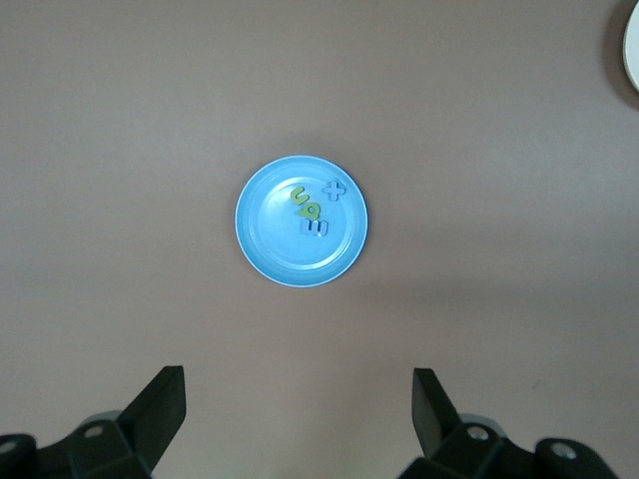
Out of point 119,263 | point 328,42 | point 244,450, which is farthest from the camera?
point 244,450

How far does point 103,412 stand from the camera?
2.183 ft

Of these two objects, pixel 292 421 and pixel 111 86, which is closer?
pixel 111 86

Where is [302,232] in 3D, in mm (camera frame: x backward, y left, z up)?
(-606, 32, 18)

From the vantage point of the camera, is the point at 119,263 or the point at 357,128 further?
the point at 119,263

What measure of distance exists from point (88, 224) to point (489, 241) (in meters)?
0.641

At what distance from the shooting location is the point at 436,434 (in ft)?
0.387

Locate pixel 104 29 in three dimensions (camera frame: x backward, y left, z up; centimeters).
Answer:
(-57.4, 32.7, 32.1)

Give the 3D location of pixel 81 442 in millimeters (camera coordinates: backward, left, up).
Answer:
(-100, 63, -52)

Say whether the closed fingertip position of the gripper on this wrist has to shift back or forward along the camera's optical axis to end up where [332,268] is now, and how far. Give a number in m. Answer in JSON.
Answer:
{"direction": "forward", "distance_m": 0.437}

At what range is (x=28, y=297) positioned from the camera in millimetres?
637

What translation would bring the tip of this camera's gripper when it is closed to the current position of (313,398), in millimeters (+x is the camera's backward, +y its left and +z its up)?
(-490, 6, -200)

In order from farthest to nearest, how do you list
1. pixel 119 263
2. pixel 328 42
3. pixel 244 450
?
pixel 244 450, pixel 119 263, pixel 328 42

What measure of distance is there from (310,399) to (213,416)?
171mm

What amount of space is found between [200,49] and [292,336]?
469 millimetres

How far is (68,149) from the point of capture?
601 millimetres

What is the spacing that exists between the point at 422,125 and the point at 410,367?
1.282 ft

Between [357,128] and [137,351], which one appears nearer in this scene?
[357,128]

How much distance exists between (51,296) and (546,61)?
86.3cm

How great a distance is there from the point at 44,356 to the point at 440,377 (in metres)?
0.672

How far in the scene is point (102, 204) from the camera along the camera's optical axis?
613mm

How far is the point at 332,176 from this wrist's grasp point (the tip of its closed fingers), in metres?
0.454

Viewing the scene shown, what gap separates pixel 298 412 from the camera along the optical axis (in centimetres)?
65.9

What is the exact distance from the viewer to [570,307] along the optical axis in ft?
2.042

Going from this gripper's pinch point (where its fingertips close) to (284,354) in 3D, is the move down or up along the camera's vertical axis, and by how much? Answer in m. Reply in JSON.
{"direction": "down", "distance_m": 0.123}

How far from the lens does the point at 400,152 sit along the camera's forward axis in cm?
59.2

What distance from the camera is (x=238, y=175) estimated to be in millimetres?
602
